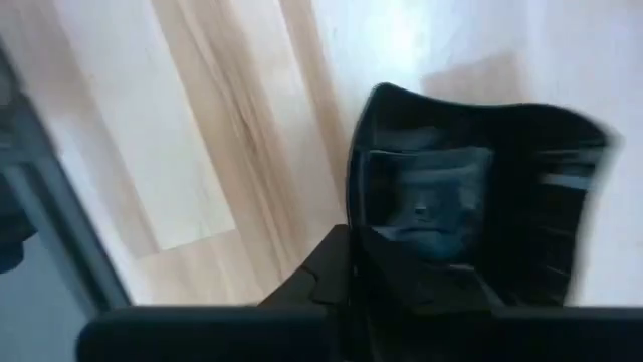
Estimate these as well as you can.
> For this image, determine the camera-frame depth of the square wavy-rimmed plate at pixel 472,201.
127 millimetres
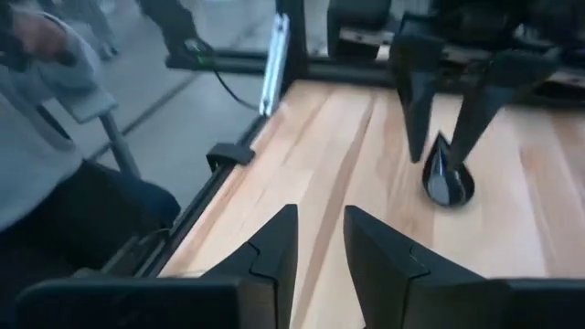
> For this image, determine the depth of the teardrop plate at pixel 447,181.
312 millimetres
